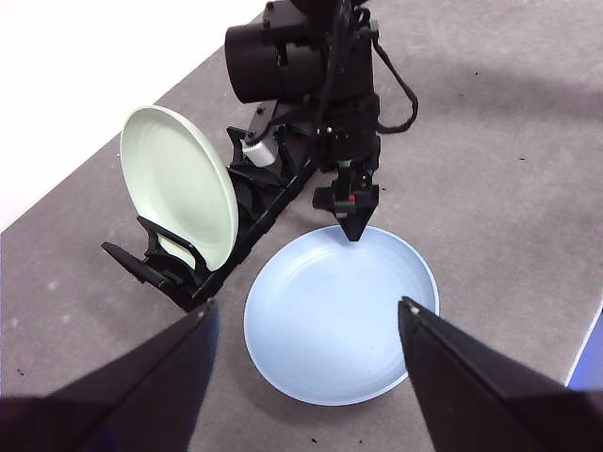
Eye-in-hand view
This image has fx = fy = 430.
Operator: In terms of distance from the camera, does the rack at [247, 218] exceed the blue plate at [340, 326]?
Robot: Yep.
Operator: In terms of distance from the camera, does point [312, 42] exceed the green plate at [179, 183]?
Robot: Nope.
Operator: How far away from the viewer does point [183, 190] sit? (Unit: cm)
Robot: ~50.7 centimeters.
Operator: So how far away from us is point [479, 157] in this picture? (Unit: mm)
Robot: ~525 millimeters.
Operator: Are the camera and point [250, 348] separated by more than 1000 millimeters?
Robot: Nope.
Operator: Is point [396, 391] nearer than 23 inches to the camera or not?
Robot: Yep.
